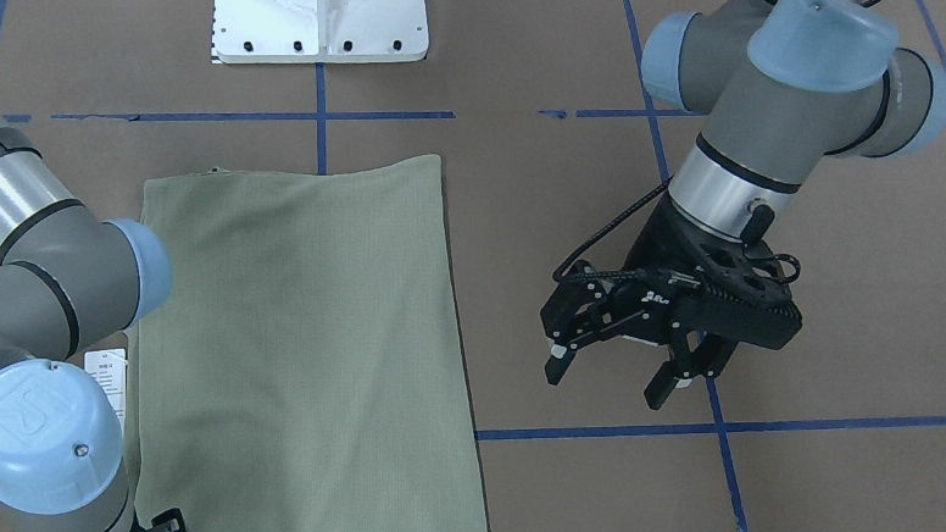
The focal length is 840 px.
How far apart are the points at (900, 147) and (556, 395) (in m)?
0.385
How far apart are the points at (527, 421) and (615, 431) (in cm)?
8.9
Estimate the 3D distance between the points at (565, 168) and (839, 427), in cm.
40.3
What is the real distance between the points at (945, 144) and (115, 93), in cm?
100.3
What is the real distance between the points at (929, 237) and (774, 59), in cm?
60.7
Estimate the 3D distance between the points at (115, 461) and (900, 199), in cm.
93.6
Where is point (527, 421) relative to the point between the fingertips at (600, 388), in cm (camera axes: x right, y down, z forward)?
-3.3, 4.4, 15.9
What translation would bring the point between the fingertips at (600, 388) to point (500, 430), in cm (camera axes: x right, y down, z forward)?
-6.1, 5.2, 15.4
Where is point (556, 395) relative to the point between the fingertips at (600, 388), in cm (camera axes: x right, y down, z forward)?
0.0, 2.0, 17.5
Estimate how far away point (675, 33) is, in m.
0.681
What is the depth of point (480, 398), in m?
0.861
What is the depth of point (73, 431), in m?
0.443
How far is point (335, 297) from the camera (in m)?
0.889
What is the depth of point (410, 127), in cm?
100.1
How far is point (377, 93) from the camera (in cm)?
101.5
